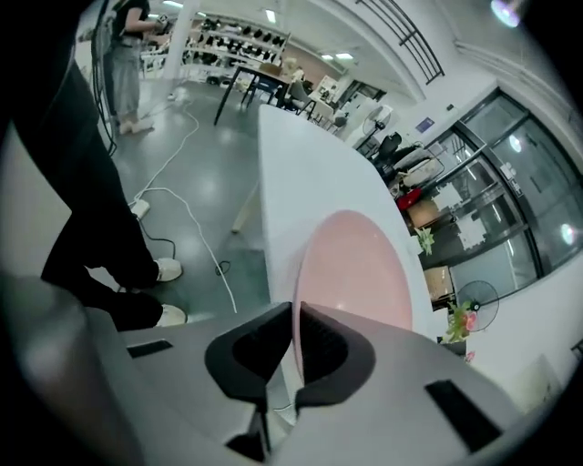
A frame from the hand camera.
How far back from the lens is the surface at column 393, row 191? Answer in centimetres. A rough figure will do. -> 283 centimetres.
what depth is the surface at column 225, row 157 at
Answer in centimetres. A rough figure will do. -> 118 centimetres.
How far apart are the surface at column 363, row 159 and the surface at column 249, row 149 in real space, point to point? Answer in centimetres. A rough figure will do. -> 134 centimetres.
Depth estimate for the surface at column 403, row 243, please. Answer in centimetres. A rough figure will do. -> 40 centimetres.
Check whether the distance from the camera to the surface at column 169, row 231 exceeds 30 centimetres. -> Yes.
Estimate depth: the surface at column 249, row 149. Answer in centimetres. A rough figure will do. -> 138 centimetres.
